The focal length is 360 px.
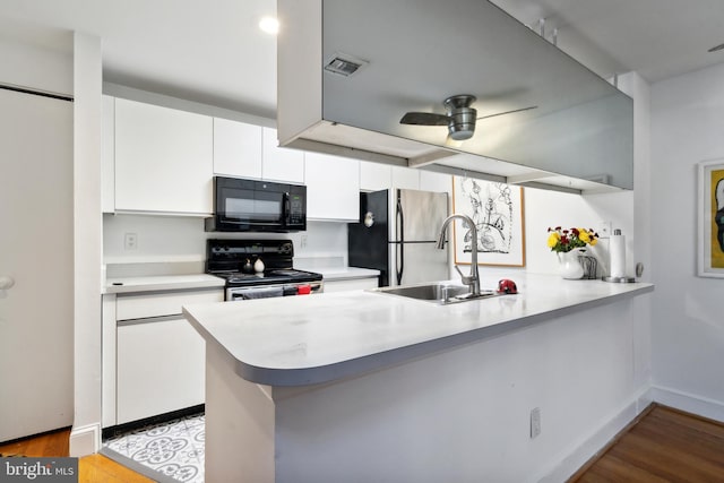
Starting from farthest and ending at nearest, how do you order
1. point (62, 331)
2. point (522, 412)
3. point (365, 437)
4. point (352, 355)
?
point (62, 331)
point (522, 412)
point (365, 437)
point (352, 355)

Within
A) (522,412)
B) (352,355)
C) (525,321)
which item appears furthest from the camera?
(522,412)

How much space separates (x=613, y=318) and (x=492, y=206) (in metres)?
1.36

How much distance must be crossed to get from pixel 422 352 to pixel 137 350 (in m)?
2.05

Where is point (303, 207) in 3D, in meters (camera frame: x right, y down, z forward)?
(-0.50, -0.29, 3.11)

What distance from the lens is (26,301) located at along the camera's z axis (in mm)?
2229

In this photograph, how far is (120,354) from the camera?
220 cm

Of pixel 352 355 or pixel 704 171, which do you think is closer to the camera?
pixel 352 355

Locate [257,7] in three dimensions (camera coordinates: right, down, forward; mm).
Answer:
(-542, -1214, 1866)

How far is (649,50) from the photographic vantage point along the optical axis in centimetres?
221

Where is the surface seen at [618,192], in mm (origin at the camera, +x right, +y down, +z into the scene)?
(1801, -342, 2531)

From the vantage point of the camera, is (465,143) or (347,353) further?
(465,143)

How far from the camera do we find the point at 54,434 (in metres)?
2.27

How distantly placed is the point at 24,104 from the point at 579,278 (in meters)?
3.76

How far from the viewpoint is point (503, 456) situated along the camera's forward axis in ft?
4.92

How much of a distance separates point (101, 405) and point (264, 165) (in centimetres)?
194

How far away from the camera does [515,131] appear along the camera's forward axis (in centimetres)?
164

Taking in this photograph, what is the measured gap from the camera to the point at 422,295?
2152mm

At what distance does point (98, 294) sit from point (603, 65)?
3515 millimetres

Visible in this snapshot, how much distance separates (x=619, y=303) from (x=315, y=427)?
2276 mm

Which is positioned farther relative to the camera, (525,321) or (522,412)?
(522,412)

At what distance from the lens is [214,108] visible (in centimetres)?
313

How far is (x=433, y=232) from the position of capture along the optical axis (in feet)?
11.9
